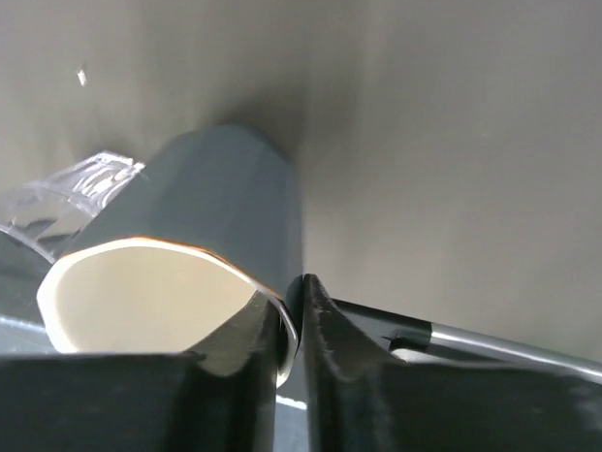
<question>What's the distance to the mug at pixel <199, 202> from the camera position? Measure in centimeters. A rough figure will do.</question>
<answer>12 centimeters</answer>
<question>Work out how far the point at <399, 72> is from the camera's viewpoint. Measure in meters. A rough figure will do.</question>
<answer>0.17 meters</answer>
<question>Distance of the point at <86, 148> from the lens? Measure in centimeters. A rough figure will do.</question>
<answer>24 centimeters</answer>
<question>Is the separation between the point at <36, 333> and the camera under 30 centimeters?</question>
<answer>no</answer>
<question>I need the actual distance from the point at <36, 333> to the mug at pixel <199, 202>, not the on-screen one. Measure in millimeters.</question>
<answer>352 millimeters</answer>
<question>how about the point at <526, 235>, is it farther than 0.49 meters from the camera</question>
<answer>no</answer>
